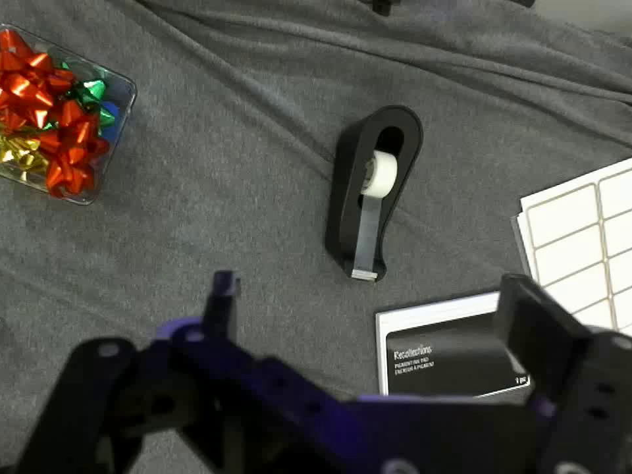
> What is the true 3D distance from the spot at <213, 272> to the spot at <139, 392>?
377 mm.
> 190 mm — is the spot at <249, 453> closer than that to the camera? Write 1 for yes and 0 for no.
1
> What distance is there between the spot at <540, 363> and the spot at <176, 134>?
385 mm.
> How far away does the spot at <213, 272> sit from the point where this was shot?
477 mm.
